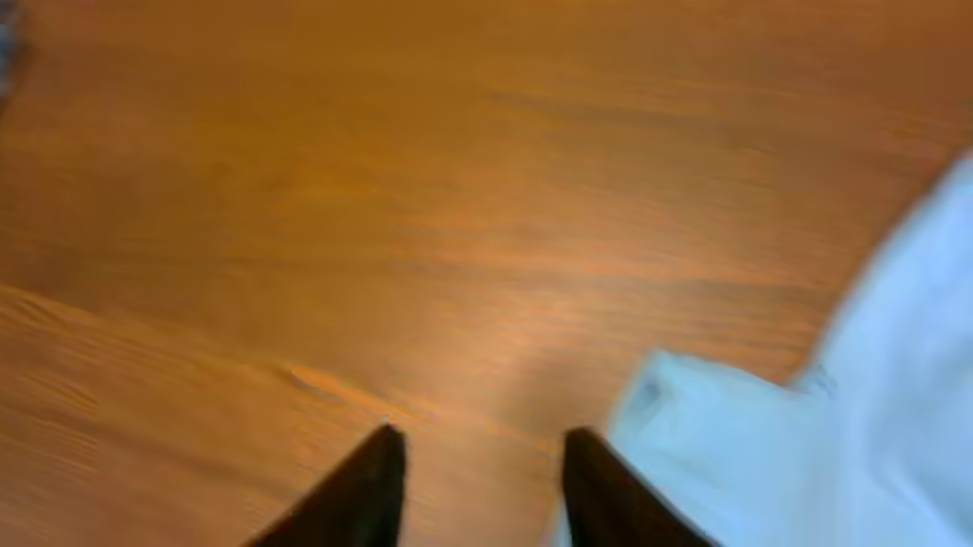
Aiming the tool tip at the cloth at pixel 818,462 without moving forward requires 18 cm right and 14 cm down.
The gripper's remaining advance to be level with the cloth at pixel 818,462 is 13 cm.
